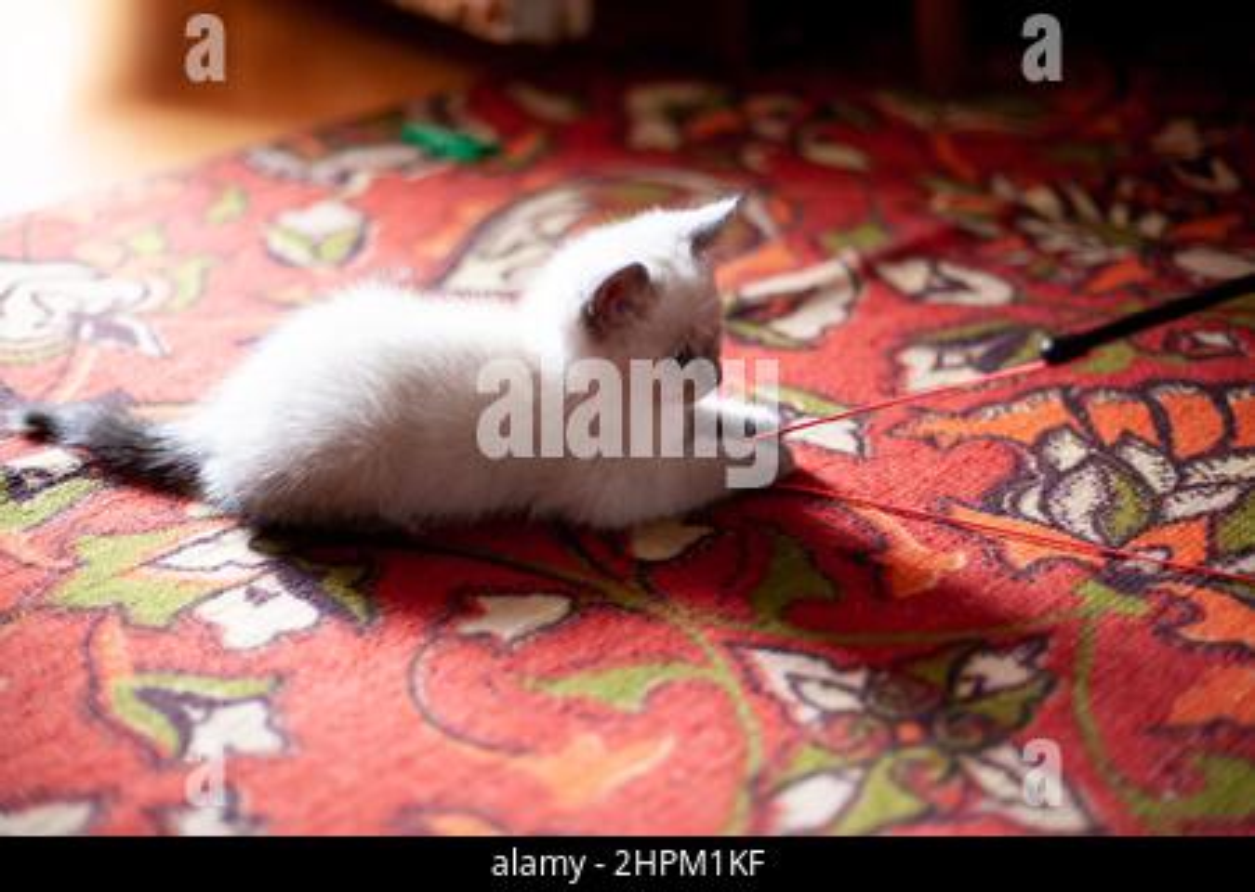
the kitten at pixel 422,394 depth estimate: 29.7 in
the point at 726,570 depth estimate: 29.8 in
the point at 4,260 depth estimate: 37.8 in
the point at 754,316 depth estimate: 36.7 in
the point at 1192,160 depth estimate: 42.7 in
